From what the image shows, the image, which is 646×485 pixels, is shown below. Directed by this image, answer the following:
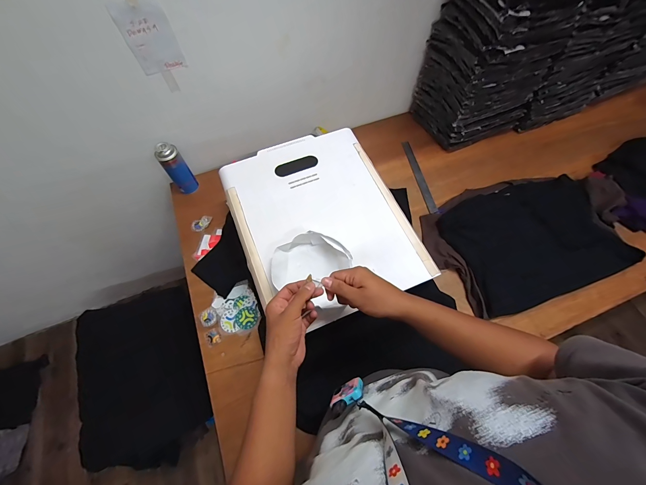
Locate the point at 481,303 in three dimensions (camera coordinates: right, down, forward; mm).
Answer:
(429, 164, 764)

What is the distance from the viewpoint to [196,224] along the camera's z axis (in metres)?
0.89

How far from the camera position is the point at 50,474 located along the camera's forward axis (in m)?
1.24

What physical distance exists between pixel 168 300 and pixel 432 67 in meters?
1.20

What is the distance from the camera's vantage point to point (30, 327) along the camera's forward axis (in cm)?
155.5

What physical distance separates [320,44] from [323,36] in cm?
2.1

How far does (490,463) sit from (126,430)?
1094 millimetres

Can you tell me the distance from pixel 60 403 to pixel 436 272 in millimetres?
1859

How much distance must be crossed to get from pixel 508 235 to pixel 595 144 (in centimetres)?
58.3

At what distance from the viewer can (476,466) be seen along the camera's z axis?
0.674ft

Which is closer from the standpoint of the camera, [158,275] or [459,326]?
[459,326]

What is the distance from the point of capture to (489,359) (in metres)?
0.40

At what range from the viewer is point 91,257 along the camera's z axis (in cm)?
135.9

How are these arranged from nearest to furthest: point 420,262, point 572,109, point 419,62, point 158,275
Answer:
point 420,262
point 419,62
point 572,109
point 158,275

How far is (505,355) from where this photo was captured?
1.281 feet

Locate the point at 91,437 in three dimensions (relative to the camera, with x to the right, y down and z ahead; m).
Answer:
(-0.688, 0.580, 0.843)

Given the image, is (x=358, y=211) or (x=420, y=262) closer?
(x=420, y=262)

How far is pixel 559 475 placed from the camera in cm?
17.7

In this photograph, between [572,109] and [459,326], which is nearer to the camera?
[459,326]

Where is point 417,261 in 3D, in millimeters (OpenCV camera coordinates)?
(221, 45, 663)

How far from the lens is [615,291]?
2.630 feet

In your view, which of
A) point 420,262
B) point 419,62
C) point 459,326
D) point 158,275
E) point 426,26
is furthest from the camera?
point 158,275

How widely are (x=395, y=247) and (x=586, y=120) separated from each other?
1.01 metres
